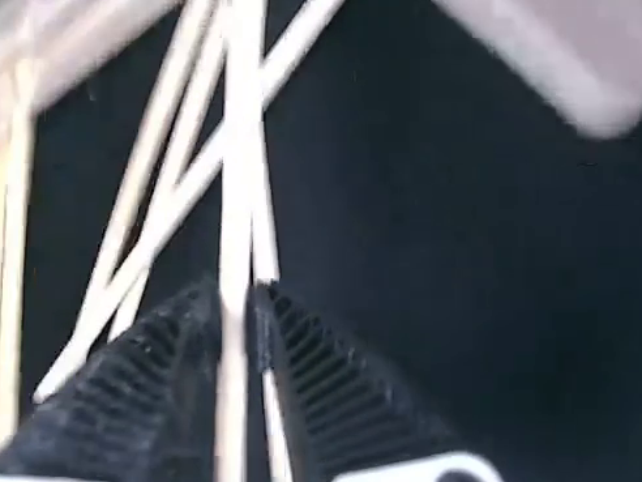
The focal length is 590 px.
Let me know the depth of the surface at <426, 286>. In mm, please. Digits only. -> 207
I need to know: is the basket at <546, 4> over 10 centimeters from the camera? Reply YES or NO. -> YES
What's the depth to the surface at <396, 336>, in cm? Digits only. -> 20.6
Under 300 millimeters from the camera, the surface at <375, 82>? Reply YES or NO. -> YES
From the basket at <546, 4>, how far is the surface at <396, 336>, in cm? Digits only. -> 12.2
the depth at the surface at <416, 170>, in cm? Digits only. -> 20.5
